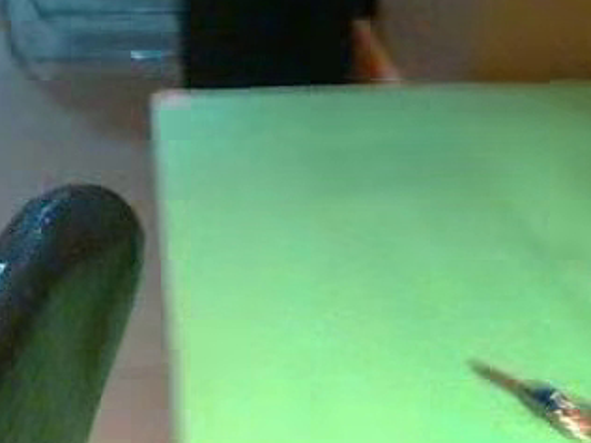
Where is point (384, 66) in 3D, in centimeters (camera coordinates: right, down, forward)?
(11.4, -19.9, 95.9)

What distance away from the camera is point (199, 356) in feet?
1.32

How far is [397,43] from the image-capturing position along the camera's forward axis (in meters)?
0.94

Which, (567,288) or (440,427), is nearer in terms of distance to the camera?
(440,427)

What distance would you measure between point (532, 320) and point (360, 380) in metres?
0.11

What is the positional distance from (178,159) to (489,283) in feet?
0.80

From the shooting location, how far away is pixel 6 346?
6.8 cm

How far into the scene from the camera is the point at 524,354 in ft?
1.33

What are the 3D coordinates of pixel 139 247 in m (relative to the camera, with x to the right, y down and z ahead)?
(-0.020, 0.003, 0.100)

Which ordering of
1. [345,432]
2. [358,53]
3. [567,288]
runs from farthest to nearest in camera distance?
[358,53] > [567,288] > [345,432]

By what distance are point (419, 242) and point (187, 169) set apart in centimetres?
18.0

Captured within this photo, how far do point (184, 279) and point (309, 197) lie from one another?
120 millimetres

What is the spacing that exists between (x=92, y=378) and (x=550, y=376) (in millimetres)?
348

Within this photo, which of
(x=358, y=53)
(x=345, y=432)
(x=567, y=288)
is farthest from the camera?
(x=358, y=53)

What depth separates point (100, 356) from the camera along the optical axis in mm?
90

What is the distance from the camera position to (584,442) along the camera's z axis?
35.8 cm

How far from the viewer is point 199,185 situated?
1.759ft

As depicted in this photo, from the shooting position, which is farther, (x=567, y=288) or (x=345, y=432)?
(x=567, y=288)

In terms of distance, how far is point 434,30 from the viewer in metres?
0.82

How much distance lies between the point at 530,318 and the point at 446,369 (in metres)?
0.07

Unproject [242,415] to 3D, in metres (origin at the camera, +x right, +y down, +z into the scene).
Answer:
(-0.025, 0.092, 0.370)

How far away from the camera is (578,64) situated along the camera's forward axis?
0.75m
